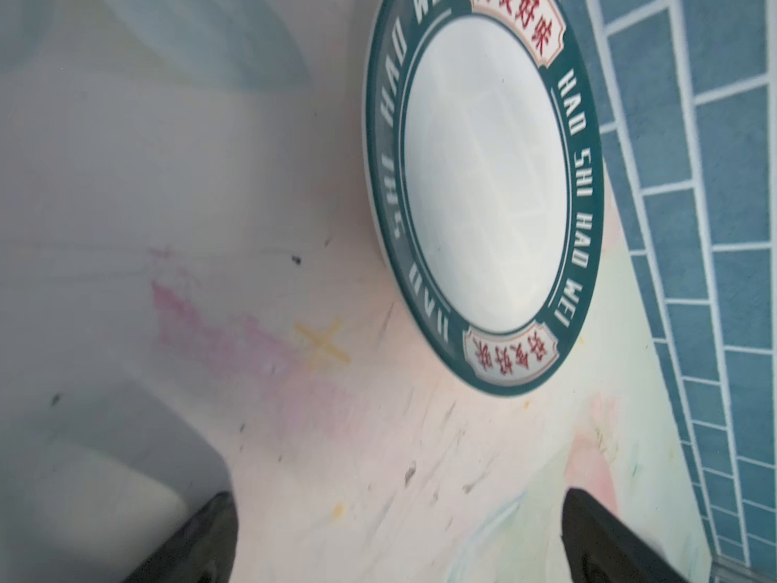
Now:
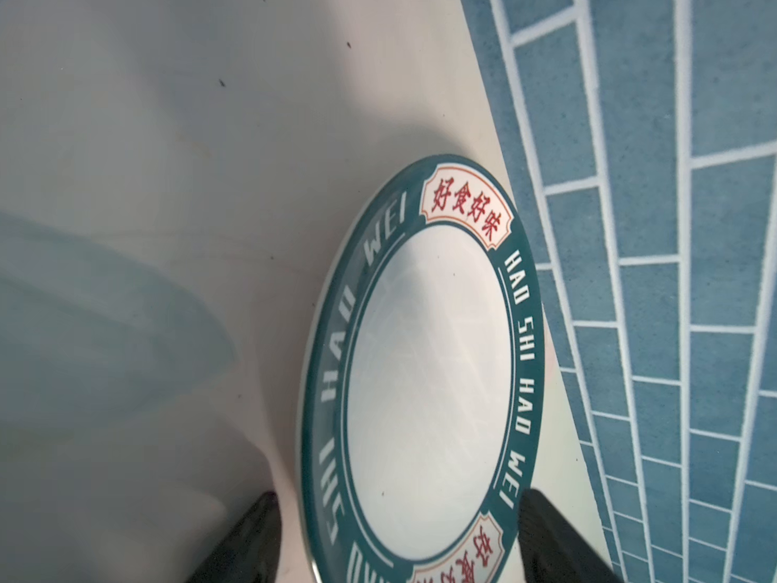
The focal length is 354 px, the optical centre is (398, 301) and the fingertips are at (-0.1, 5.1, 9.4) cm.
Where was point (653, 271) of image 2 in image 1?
[736, 103]
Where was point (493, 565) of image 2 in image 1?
[547, 363]
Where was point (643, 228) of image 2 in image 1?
[722, 49]
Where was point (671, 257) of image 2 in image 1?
[759, 79]
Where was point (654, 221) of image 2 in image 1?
[737, 37]
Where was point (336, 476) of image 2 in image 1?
[396, 195]
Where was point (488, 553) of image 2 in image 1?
[543, 352]
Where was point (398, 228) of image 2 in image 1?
out of view
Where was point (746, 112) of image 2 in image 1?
out of view
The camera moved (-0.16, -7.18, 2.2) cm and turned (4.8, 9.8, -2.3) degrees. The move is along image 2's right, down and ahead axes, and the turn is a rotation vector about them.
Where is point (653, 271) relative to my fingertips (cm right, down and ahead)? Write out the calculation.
In image 1: (736, 103)
Lens distortion: small, but non-square pixels can throw off triangulation
Depth ≈ 25.5 cm
Right of the camera = (x − centre x) × depth ÷ focal length = (653 − 398) × 25.5 ÷ 354 = 18.4 cm
Down from the camera = (y − centre y) × depth ÷ focal length = (271 − 301) × 25.5 ÷ 354 = -2.2 cm
From the fingertips = (right, down, depth) − fingertips = (18.4, -2.2, 25.5) − (-0.1, 5.1, 9.4) = (18.5, -7.3, 16.1) cm
Between the fingers? no
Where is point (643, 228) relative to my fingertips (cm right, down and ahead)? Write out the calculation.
In image 1: (722, 49)
Lens distortion: small, but non-square pixels can throw off triangulation
Depth ≈ 23.9 cm
Right of the camera ≈ 16.6 cm
Down from the camera ≈ -4.6 cm
From the fingertips = (right, down, depth) − fingertips = (16.6, -4.6, 23.9) − (-0.1, 5.1, 9.4) = (16.7, -9.7, 14.5) cm
Between the fingers? no
